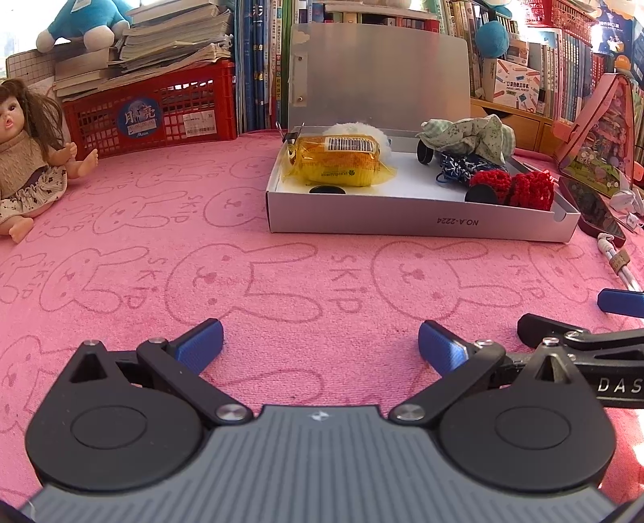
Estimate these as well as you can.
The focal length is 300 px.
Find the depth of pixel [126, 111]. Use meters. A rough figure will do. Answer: 0.43 m
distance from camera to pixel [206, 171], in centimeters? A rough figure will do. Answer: 35 cm
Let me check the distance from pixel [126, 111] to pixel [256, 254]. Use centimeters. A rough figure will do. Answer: 47 cm
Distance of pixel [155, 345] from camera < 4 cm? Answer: No
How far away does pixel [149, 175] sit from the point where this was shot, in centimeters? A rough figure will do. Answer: 35 cm
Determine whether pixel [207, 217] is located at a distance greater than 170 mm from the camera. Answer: Yes
